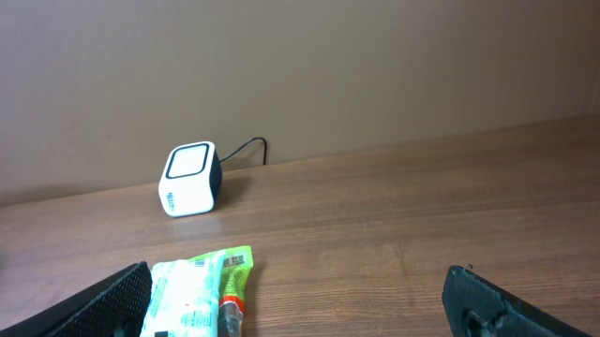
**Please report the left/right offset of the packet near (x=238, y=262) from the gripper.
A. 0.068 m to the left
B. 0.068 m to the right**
A

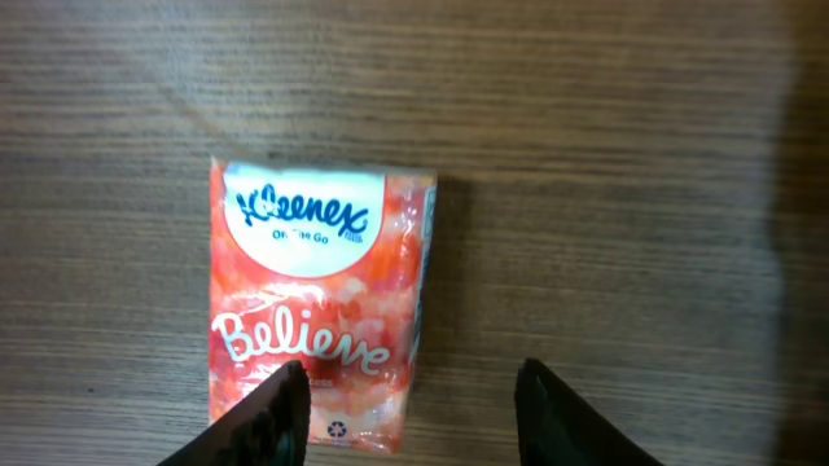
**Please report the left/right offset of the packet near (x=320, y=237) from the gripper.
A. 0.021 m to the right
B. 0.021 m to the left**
B

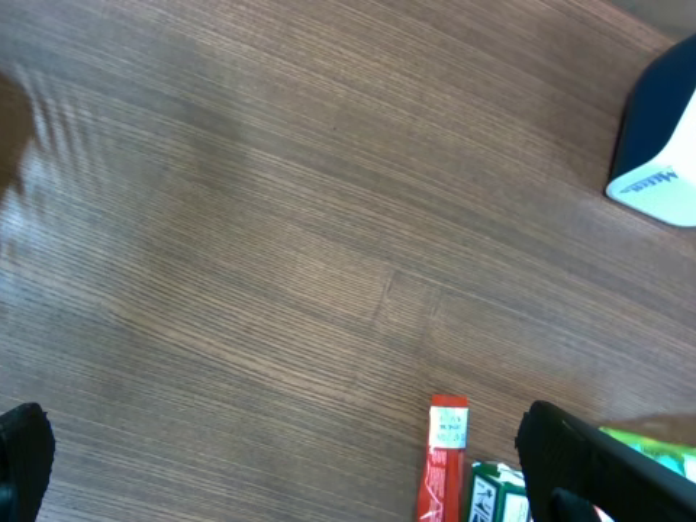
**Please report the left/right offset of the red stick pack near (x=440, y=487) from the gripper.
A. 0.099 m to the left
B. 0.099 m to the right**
B

